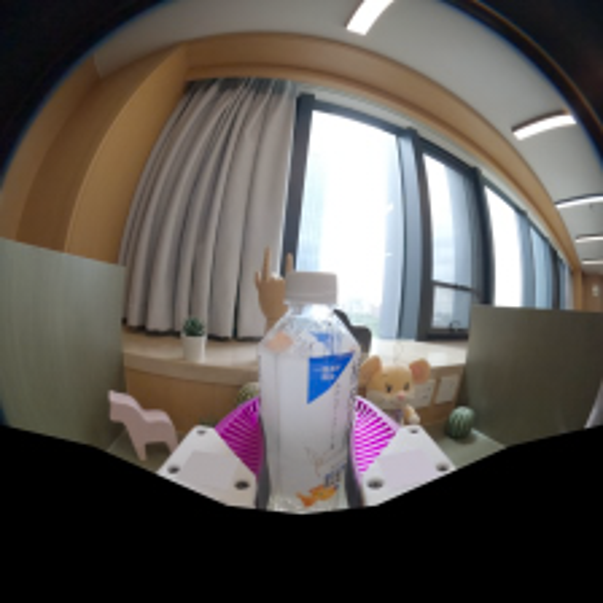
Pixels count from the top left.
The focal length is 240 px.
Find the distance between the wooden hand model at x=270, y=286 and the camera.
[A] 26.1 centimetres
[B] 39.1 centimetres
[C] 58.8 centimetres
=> [C]
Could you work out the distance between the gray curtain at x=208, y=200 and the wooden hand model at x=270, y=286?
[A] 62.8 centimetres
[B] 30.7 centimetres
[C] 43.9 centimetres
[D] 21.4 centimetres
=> [C]
